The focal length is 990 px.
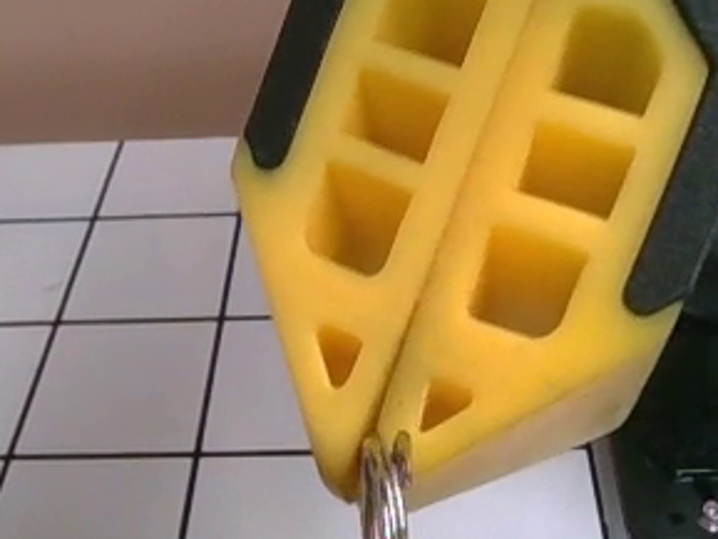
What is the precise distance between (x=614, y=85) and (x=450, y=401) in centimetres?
3.9

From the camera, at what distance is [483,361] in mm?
102

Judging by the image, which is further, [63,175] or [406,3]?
[63,175]

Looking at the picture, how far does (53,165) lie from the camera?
2.347ft

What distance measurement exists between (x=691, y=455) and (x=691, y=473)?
10mm

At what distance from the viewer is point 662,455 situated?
18.84 inches

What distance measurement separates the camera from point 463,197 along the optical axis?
0.342 feet

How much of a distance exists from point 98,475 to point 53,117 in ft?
1.268

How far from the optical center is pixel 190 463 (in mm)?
504

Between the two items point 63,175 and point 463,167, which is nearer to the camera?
point 463,167

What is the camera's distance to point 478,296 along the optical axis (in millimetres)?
108

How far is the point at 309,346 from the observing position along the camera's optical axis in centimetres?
10.6

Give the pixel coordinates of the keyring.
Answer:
[383,525]

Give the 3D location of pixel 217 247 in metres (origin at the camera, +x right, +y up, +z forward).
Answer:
(-0.091, 0.014, 0.633)

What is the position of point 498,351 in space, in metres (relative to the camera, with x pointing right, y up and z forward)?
(0.014, -0.008, 0.101)

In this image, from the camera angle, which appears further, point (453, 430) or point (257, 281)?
point (257, 281)

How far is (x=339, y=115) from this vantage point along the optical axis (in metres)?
0.108
